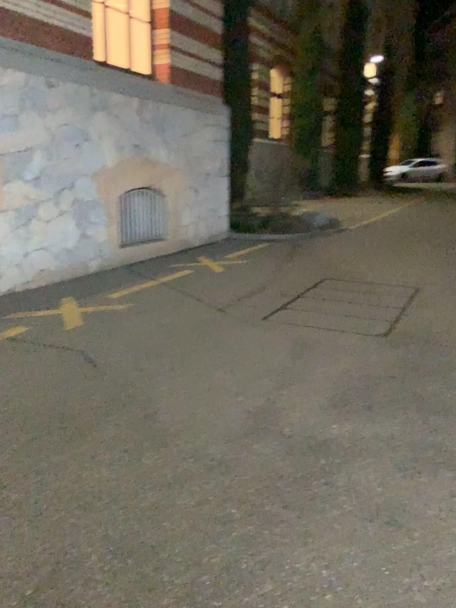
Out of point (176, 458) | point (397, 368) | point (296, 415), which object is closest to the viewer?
point (176, 458)

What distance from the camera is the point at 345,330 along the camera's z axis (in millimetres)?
4819

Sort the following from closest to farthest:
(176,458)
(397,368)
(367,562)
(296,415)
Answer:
(367,562)
(176,458)
(296,415)
(397,368)

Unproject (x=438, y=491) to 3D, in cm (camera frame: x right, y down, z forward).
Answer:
(98, 87, 268)

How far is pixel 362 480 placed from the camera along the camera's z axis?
9.09ft

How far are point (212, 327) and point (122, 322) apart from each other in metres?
0.78

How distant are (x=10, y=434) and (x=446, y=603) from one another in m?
2.31

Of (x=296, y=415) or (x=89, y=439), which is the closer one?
(x=89, y=439)

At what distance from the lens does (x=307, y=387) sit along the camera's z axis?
12.6ft

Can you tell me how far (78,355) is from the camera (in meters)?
4.31

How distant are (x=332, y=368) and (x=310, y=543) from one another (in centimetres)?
193

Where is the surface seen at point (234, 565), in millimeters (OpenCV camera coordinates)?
(23, 990, 2193)

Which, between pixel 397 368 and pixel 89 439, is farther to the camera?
pixel 397 368

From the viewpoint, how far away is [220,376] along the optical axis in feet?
13.0

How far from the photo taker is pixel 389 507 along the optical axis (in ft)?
8.40

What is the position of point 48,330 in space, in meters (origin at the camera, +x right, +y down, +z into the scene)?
(-1.49, 0.22, 4.82)

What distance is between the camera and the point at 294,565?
219cm

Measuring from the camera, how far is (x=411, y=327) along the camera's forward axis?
4852 mm

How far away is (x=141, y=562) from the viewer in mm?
2207

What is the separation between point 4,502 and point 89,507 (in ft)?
1.26

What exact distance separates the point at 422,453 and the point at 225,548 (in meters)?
1.28

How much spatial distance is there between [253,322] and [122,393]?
62.9 inches

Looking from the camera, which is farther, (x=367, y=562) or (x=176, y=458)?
(x=176, y=458)
